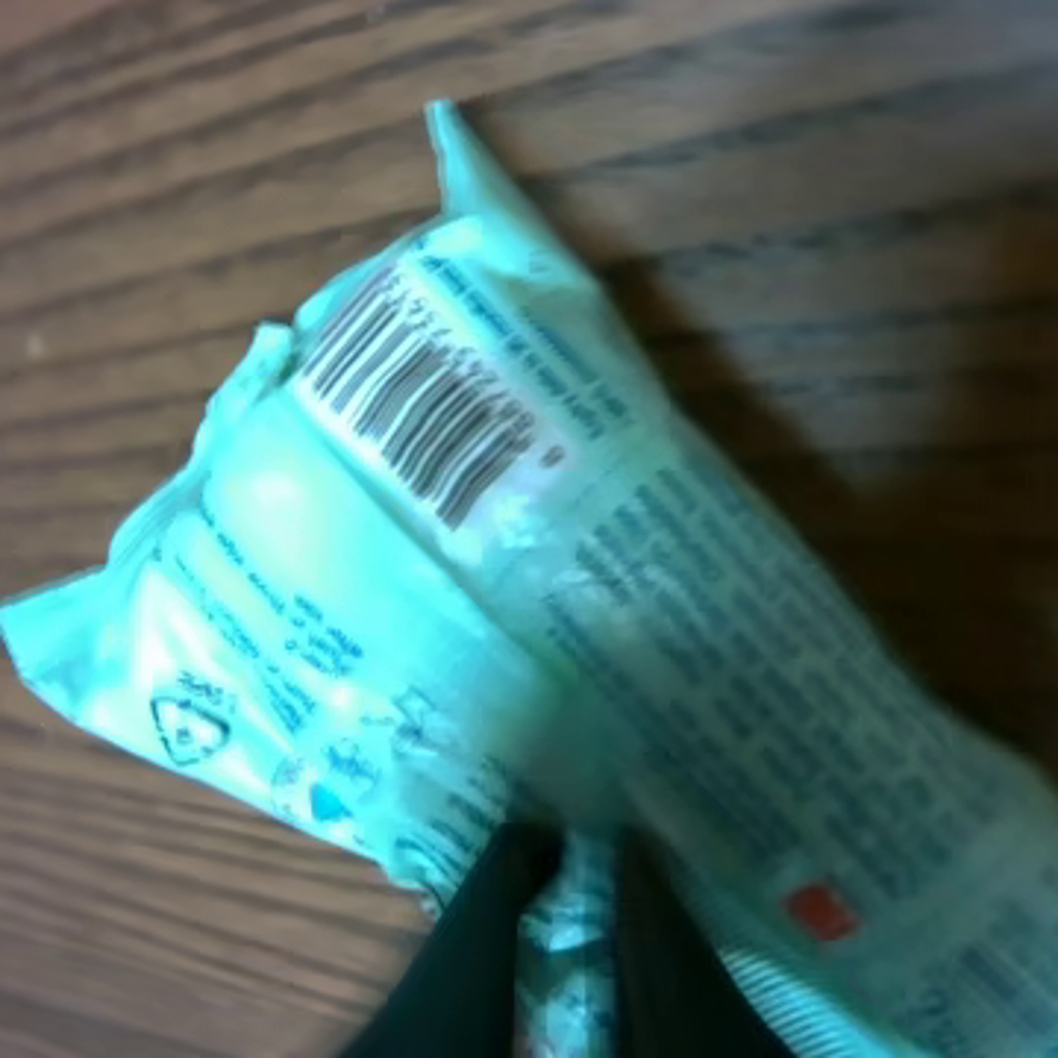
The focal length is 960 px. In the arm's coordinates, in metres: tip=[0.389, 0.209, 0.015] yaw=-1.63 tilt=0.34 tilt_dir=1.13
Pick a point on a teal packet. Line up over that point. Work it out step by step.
Teal packet: pixel (454, 606)
Where the gripper would land: (565, 874)
Gap right in the picture ≈ -0.011 m
Gap up in the picture ≈ 0.027 m
Picture right, in the arm's axes = (cos(yaw), sin(yaw)) = (cos(-1.63), sin(-1.63)) = (-0.059, -0.998)
Picture up, in the arm's axes = (-sin(yaw), cos(yaw)) = (0.998, -0.059)
Move = gap right · picture right + gap up · picture up = -0.011 · (-0.059, -0.998) + 0.027 · (0.998, -0.059) = (0.028, 0.009) m
Target = tip + move = (0.389, 0.209) + (0.028, 0.009) = (0.417, 0.218) m
Length of the move = √(0.028² + 0.009²) = 0.029 m
Lined up to begin with (within 0.02 m)? 0.029 ≥ 0.02, so no
